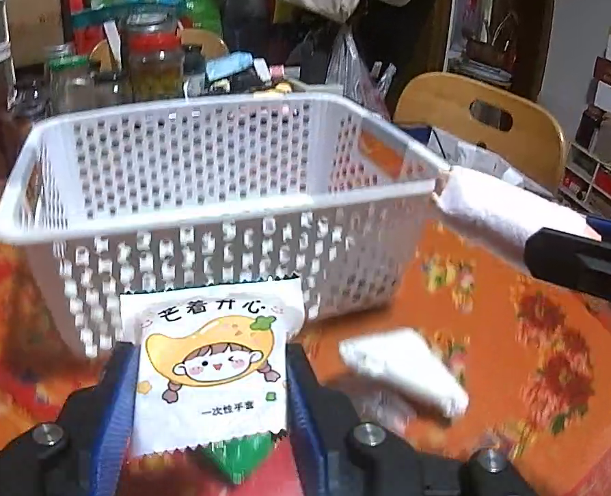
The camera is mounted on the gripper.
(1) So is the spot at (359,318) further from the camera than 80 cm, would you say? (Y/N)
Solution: N
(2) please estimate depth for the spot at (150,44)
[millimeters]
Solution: It's roughly 586 mm from the lens.
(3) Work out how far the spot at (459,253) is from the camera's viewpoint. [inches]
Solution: I'd estimate 17.2 in.
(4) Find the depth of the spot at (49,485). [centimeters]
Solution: Somewhere near 5.8 cm.
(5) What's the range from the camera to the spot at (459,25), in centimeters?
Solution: I'd estimate 203.1 cm.
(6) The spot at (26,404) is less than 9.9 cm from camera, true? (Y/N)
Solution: N
